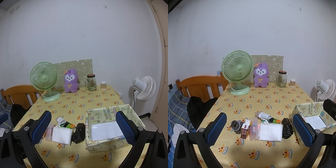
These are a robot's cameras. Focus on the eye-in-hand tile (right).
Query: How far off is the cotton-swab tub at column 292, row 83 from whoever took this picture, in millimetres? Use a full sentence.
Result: The cotton-swab tub at column 292, row 83 appears at a camera distance of 667 millimetres.
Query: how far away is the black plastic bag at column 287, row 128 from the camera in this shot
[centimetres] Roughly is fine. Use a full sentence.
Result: Relative to the camera, the black plastic bag at column 287, row 128 sits at a depth of 25 centimetres.
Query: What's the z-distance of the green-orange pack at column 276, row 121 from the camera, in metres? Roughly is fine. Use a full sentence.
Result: The camera is separated from the green-orange pack at column 276, row 121 by 0.31 metres.
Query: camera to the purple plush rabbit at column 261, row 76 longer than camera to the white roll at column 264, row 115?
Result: Yes.
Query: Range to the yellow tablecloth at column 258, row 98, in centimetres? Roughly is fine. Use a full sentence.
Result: Looking through the camera, the yellow tablecloth at column 258, row 98 is about 54 centimetres away.
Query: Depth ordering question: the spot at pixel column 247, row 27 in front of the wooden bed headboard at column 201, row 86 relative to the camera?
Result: Yes.
